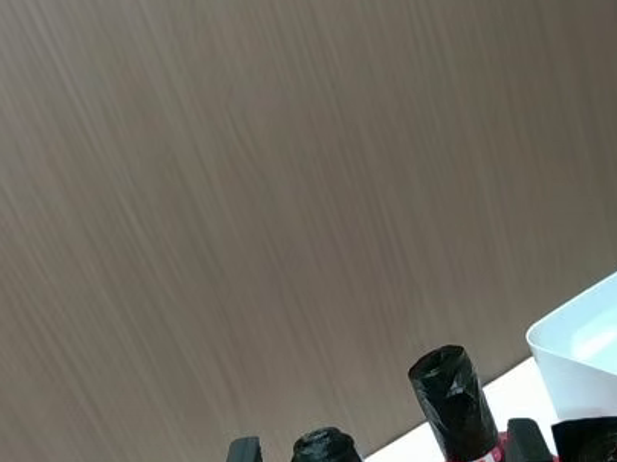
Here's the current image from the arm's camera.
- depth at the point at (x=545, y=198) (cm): 65
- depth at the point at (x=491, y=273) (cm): 64
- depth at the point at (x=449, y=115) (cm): 60
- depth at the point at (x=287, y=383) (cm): 57
